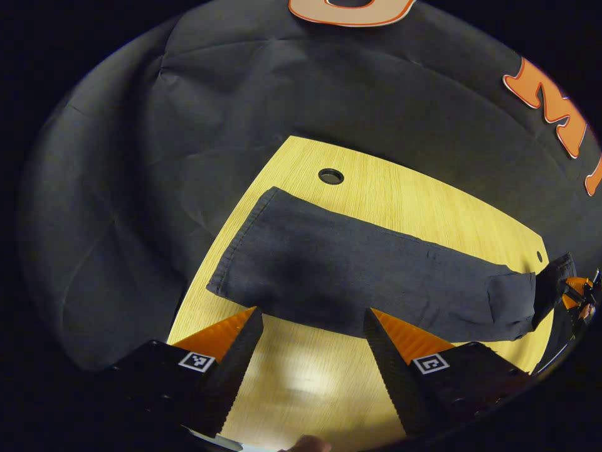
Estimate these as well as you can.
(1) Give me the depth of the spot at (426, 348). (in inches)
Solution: approximately 2.8 inches
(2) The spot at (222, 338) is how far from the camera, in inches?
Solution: approximately 3.6 inches
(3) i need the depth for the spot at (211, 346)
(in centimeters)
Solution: approximately 8.0 centimeters
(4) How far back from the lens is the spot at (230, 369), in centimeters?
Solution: approximately 7.2 centimeters
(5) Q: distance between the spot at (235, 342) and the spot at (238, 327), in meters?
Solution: approximately 0.017 meters
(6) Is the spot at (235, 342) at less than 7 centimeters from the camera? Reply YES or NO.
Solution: NO
